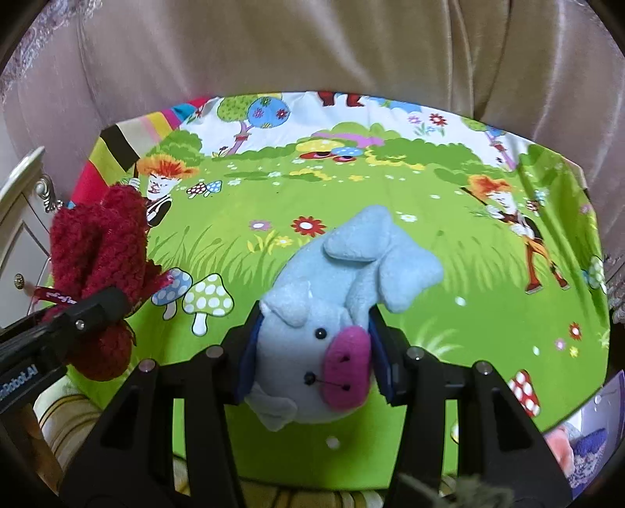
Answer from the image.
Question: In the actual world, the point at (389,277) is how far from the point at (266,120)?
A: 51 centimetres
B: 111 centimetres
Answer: A

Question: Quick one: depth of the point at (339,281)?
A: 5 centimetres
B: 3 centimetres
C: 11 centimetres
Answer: C

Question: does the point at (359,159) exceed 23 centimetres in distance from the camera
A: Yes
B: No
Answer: A

